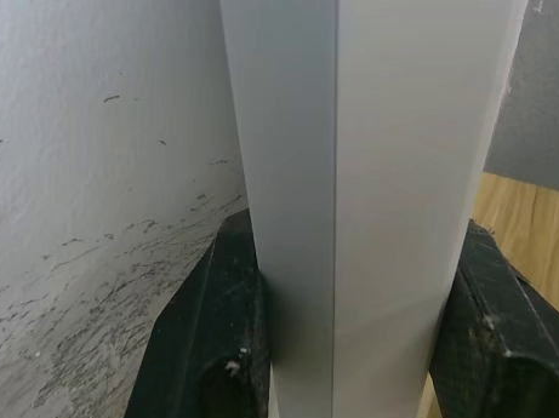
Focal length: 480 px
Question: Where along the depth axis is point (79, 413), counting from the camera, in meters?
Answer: ~0.105 meters

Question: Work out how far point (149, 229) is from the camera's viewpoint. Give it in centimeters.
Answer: ~9.4 centimeters

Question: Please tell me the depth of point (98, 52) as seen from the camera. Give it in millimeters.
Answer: ~72 millimeters

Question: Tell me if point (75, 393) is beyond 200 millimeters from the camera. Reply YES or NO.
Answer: NO

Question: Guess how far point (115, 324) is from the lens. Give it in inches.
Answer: ~3.9 inches

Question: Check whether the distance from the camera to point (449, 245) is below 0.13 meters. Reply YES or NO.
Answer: YES

